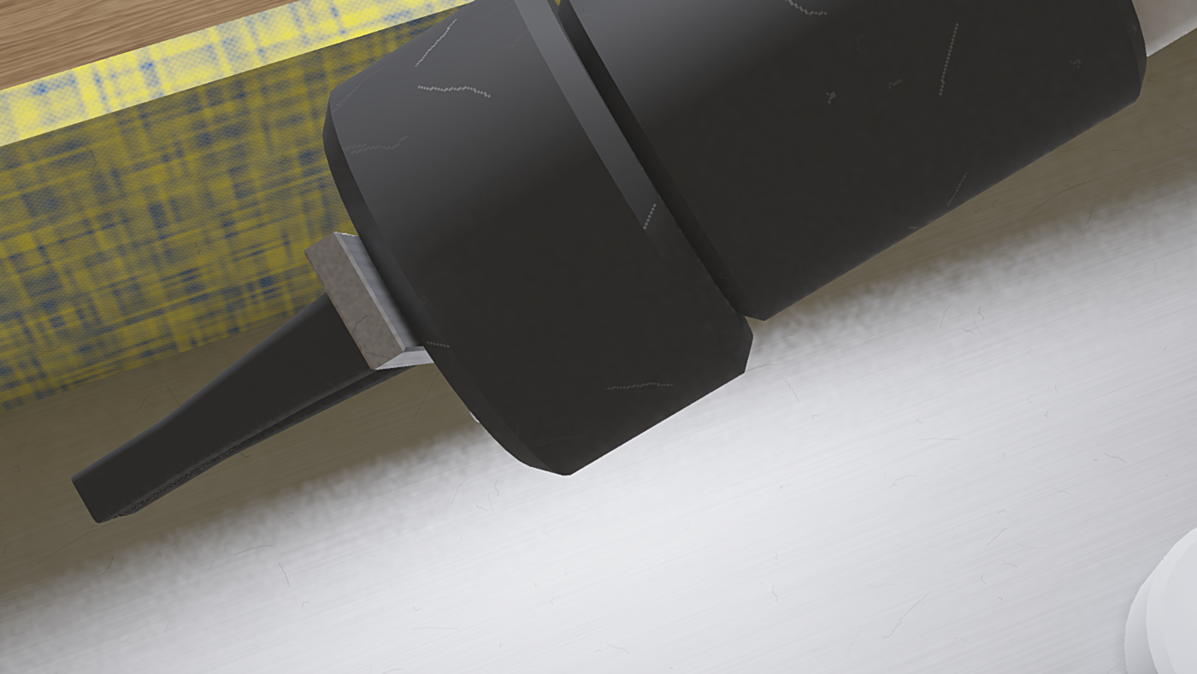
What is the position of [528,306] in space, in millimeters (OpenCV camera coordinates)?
(-10, -4, 276)

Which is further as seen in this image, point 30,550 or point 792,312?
point 792,312

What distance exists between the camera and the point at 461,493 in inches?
26.67

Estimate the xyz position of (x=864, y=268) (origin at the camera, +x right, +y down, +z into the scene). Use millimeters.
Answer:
(104, -27, 725)

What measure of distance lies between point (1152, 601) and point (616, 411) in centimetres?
39.3

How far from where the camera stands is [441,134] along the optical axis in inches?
10.95

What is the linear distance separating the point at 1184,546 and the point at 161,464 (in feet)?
1.412

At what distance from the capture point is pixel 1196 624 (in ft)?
2.045

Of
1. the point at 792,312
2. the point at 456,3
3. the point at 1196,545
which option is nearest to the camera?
the point at 456,3

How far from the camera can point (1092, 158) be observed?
2.465 ft

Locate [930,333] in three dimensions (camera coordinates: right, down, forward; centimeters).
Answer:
(12.7, -0.1, 71.2)

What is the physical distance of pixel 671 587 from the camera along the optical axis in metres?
0.662

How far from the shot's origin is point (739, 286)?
288 mm

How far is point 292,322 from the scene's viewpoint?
11.67 inches

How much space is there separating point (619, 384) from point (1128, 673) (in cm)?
41.8

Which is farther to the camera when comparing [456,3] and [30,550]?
[30,550]

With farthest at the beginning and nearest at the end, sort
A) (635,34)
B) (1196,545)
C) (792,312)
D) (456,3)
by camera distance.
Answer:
(792,312), (1196,545), (456,3), (635,34)

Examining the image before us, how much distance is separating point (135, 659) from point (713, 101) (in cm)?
43.6

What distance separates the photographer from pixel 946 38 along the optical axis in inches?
10.73

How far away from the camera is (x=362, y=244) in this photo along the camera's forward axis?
28.2 cm

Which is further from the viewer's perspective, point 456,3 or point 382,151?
point 456,3

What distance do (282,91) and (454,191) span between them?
1.080 feet

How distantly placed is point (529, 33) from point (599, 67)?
0.012 meters
